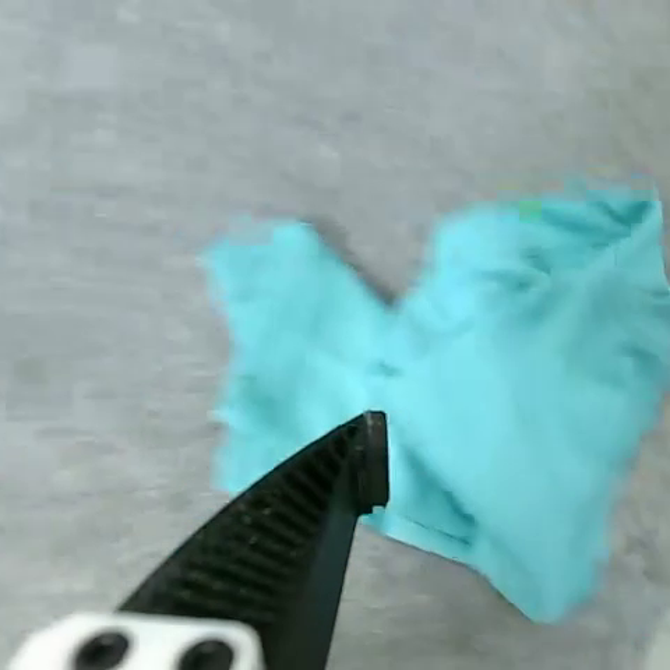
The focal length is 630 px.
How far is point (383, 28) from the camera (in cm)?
28.5
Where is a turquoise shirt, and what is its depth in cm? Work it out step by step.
Position in the image: (515, 349)
Endpoints: (224, 424), (661, 401)
Apparent size = √((661 − 224)² + (424 − 401)²) = 438 px
True size ≈ 20.0 cm
Depth = focal length × true size ÷ apparent size = 630 × 20.0 ÷ 438 = 28.8 cm
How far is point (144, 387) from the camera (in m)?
0.275
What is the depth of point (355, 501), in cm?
11.7
